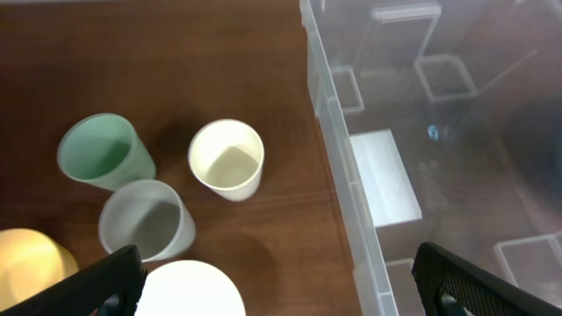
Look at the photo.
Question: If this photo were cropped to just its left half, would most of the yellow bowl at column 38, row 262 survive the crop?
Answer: yes

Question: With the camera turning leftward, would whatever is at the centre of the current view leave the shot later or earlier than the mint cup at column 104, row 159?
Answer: earlier

